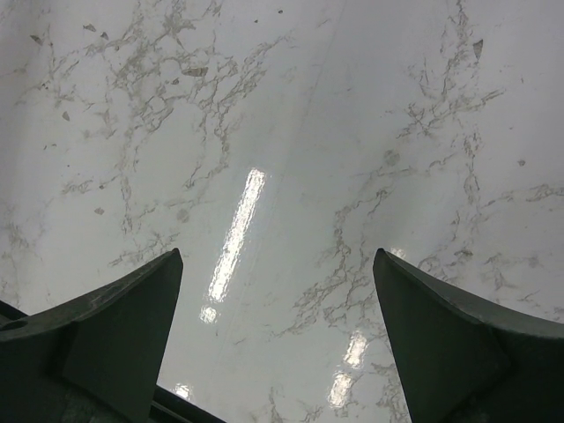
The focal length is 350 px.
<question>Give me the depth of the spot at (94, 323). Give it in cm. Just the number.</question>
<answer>8.2</answer>
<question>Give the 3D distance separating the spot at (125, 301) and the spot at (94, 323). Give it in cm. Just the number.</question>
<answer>1.6</answer>
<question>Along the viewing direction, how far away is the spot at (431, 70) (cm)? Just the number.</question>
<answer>27.5</answer>
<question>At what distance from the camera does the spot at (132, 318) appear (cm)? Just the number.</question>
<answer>10.2</answer>
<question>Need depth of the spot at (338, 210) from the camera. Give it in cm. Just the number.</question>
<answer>29.4</answer>
